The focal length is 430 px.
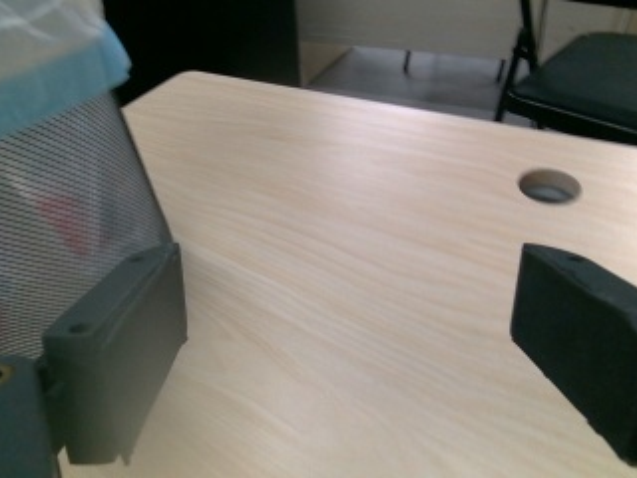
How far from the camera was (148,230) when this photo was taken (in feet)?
1.050

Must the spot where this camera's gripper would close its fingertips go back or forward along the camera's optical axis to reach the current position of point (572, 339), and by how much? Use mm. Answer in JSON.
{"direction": "back", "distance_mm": 31}

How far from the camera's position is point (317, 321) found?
31.1 centimetres

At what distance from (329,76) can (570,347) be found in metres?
2.215

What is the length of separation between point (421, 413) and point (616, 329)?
0.205 m

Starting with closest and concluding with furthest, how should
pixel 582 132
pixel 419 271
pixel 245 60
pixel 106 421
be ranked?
pixel 106 421
pixel 419 271
pixel 582 132
pixel 245 60

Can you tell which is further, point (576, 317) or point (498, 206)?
point (498, 206)

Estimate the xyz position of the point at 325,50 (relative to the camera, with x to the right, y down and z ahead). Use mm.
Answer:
(35, -959, 2201)

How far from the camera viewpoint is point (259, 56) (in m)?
1.584

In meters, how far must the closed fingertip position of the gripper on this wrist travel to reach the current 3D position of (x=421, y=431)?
0.179

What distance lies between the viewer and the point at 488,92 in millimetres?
1830

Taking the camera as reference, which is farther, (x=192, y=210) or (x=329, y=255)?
(x=192, y=210)

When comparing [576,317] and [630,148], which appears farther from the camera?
[630,148]

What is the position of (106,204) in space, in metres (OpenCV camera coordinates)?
(-0.136, -0.022, 0.275)

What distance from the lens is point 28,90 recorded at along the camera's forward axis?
191 millimetres

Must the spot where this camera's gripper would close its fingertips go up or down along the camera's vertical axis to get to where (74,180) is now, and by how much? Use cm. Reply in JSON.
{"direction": "up", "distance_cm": 4.1}

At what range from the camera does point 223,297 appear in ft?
1.109

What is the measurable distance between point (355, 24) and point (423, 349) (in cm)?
169.1

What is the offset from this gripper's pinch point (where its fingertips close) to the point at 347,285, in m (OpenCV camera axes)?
(0.015, 0.029, 0.218)

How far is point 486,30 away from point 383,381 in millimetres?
1540

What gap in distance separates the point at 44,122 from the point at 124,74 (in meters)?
0.049

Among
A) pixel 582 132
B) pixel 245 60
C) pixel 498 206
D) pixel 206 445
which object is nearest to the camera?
pixel 206 445

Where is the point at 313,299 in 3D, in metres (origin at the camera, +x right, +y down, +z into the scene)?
(-0.004, 0.046, 0.326)

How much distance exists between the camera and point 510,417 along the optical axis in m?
0.248

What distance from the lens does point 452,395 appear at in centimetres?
26.1

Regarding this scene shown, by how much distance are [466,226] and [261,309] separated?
7.10 inches

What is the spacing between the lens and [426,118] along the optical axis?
486 mm
